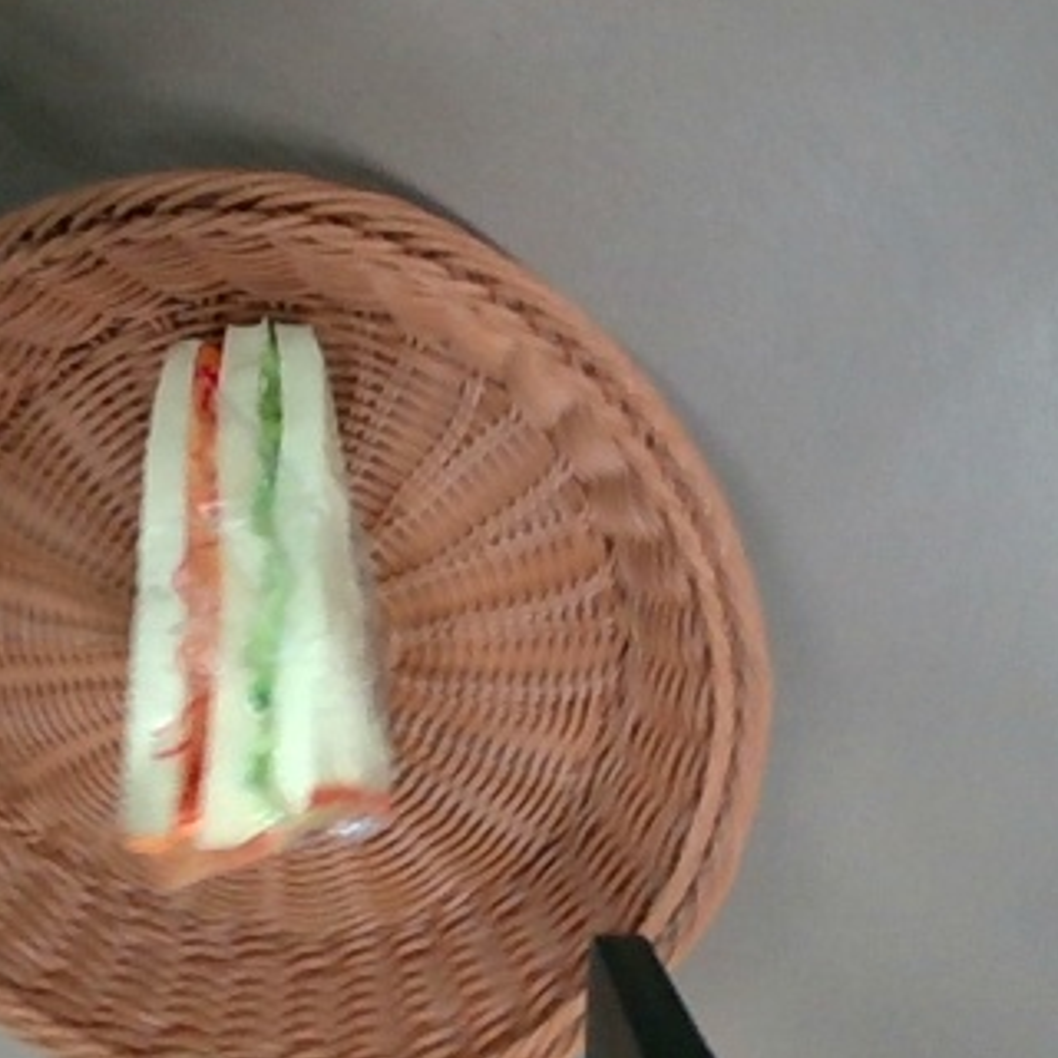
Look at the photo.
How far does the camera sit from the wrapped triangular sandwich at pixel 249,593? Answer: 0.317m from the camera.
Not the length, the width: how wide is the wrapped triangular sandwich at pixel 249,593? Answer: 0.060m or so.
